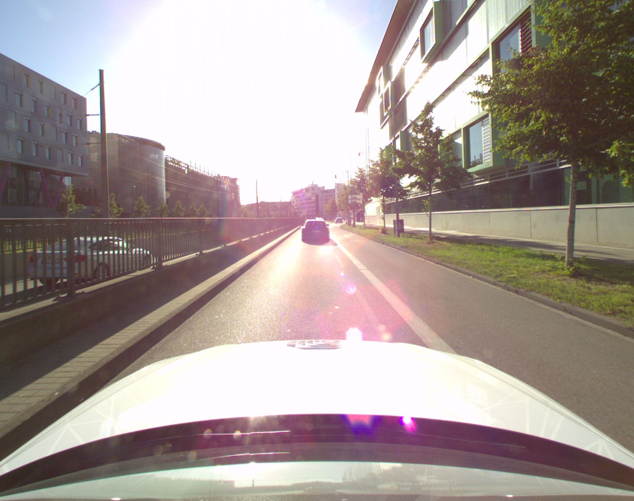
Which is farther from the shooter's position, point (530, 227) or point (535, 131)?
point (530, 227)

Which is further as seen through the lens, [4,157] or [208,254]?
[4,157]

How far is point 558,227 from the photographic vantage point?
14657 mm

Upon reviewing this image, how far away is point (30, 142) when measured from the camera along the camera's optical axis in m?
51.5

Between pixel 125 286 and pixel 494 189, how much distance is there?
28.1m

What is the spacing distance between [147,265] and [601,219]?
15269mm

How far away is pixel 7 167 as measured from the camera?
48.1 meters

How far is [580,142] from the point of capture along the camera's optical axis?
282 inches

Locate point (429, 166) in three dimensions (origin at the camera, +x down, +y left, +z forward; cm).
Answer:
(-403, -541, 1571)

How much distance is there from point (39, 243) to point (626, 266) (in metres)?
11.3

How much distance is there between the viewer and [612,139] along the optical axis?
6.15 meters

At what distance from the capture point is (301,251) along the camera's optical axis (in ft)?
49.9

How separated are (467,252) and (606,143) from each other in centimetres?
633

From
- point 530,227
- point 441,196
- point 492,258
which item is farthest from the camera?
point 441,196

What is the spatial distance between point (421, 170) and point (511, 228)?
644 cm

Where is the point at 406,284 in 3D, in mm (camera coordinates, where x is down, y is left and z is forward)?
(728, -1995, 7569)

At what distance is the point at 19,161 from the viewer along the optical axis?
4974cm

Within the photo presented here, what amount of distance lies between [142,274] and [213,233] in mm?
4553

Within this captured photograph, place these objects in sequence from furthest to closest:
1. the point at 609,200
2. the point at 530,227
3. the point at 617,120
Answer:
the point at 530,227
the point at 609,200
the point at 617,120

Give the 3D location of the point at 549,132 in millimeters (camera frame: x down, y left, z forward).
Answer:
(-2640, -5236, 7295)

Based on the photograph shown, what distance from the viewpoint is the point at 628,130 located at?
6.03 m

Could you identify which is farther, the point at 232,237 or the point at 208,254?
the point at 232,237

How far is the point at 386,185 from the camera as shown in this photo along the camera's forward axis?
26.2 meters
